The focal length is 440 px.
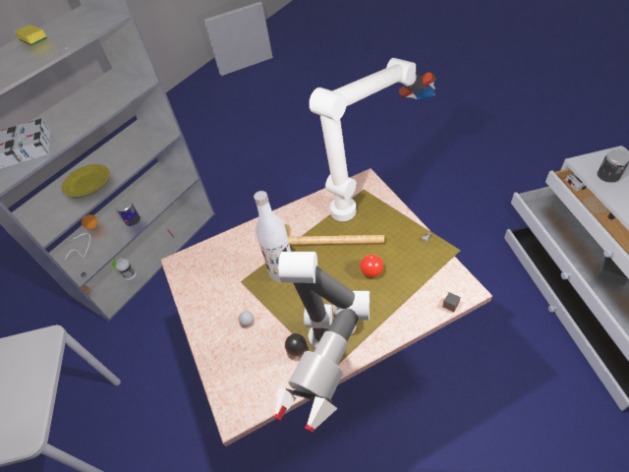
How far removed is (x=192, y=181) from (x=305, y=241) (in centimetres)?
116.3

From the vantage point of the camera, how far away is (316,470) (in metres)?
1.564

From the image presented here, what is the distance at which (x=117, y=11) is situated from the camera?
166.0 centimetres

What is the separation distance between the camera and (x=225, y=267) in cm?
128.0

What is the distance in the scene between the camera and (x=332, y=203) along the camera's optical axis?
4.433 ft

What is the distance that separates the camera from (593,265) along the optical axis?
5.483 ft

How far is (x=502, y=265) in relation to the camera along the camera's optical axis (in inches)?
80.21

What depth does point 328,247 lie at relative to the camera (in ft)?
4.215

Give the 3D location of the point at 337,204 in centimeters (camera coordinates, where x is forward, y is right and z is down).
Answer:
(131.3, 6.9, -9.6)

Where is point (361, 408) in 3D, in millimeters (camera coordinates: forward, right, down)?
(1687, 180, 664)

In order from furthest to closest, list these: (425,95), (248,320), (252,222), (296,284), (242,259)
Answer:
(425,95), (252,222), (242,259), (248,320), (296,284)

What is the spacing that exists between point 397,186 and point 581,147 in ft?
3.521

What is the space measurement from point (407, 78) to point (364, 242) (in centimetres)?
49.4

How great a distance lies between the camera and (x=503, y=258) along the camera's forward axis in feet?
6.763

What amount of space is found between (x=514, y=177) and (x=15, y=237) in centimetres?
242.7

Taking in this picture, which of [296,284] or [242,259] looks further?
[242,259]

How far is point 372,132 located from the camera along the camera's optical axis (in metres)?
2.788

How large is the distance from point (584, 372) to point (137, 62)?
2.174m

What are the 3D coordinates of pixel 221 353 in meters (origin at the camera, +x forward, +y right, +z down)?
(1.104, -0.234, 0.296)

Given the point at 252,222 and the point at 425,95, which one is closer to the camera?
the point at 252,222

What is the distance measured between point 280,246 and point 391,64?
2.079ft

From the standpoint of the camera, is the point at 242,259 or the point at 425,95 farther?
the point at 425,95

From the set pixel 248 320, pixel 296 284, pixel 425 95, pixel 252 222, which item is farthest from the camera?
pixel 425 95
